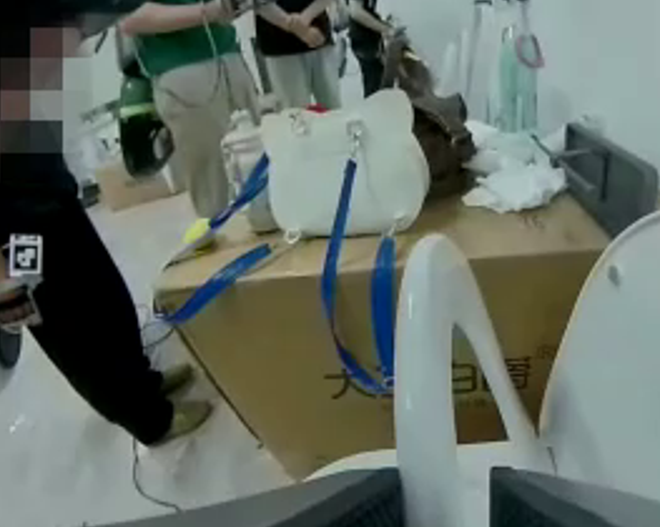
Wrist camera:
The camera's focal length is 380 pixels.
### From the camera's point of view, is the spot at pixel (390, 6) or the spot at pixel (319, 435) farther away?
spot at pixel (390, 6)

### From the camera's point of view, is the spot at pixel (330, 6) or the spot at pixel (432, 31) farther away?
spot at pixel (432, 31)

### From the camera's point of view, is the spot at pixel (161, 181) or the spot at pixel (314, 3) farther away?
spot at pixel (161, 181)

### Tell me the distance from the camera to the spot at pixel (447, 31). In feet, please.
9.8

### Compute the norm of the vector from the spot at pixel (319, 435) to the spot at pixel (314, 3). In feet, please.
6.8

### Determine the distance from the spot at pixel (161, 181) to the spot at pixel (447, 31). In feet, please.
9.4

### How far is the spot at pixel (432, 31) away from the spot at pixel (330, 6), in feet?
5.0

